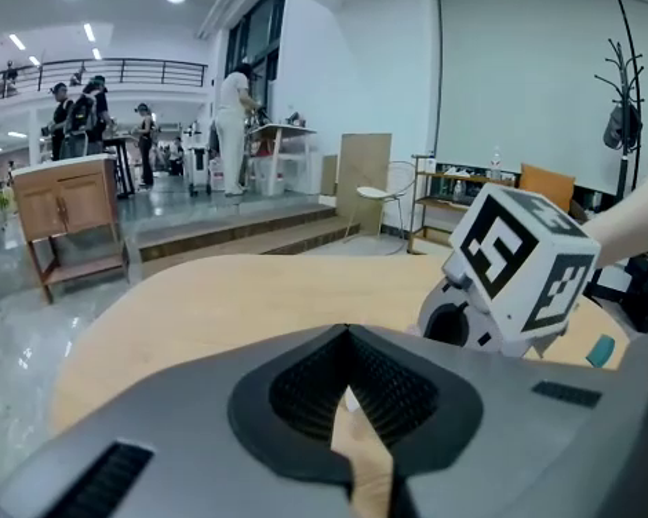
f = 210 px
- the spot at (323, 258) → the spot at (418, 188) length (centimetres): 148
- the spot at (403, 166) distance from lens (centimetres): 167
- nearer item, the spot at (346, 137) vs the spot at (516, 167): spot at (516, 167)
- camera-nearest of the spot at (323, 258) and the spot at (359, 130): spot at (323, 258)
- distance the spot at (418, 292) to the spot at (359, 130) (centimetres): 202
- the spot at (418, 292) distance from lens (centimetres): 37
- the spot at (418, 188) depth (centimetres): 159
